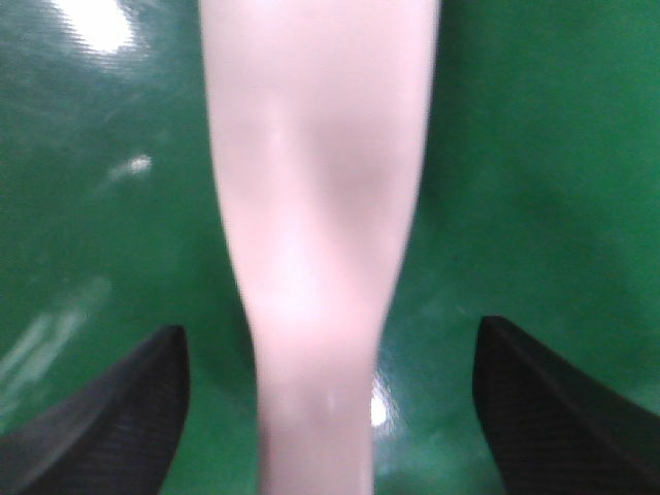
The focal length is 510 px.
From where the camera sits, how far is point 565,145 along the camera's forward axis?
0.16 m

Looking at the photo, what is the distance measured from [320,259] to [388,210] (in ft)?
0.06

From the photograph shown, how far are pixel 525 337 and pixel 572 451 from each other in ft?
0.10

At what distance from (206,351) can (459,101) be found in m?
0.12

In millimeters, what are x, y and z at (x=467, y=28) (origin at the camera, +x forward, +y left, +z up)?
(147, -39, 58)

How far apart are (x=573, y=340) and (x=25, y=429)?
181 millimetres

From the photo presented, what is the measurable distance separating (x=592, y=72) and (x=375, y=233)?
9.9cm

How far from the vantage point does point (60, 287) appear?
159mm

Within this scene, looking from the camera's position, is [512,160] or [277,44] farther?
[512,160]

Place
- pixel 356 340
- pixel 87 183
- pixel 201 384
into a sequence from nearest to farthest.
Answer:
pixel 356 340 < pixel 87 183 < pixel 201 384

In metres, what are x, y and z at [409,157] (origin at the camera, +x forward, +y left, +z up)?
(0.109, -0.017, 0.016)

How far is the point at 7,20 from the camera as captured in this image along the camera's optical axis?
132mm

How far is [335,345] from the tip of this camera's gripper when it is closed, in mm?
12

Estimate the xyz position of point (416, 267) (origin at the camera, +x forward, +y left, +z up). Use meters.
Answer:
(0.174, -0.029, -0.013)

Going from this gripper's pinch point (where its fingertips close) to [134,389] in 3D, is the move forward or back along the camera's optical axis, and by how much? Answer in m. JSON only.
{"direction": "back", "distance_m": 0.032}

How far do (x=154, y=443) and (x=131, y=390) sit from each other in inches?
0.67

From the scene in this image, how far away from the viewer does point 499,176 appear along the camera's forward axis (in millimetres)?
165

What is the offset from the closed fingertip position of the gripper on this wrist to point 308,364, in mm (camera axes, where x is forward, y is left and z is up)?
(-10, 5, 1)

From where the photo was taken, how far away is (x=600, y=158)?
0.17m

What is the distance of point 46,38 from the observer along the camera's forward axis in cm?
13.4

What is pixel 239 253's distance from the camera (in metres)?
0.11

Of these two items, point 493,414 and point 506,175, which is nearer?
point 493,414

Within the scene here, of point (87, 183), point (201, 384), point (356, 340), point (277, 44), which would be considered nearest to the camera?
point (277, 44)

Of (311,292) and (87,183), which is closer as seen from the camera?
(311,292)

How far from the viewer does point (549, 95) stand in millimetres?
158

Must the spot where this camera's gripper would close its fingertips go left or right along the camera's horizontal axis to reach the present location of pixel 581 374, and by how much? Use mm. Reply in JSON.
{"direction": "right", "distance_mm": 45}

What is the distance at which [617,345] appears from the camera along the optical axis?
0.647ft
